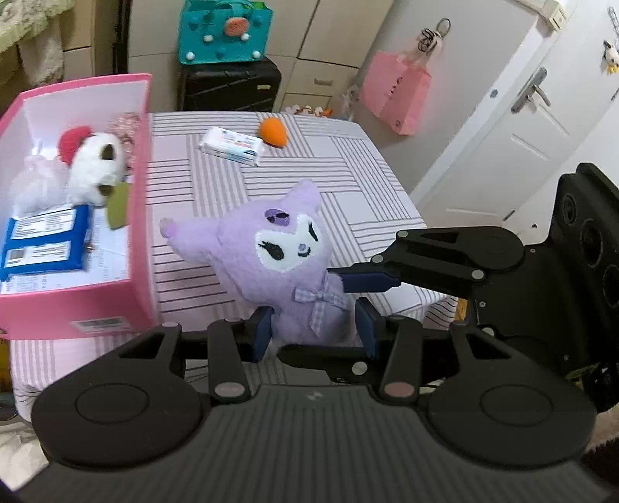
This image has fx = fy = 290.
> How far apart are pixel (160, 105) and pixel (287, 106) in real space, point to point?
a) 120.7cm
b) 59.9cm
b
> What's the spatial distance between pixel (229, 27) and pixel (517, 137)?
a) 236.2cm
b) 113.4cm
b
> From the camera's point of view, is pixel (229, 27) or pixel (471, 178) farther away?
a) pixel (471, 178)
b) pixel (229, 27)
a
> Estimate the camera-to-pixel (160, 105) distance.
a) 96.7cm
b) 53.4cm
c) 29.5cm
a
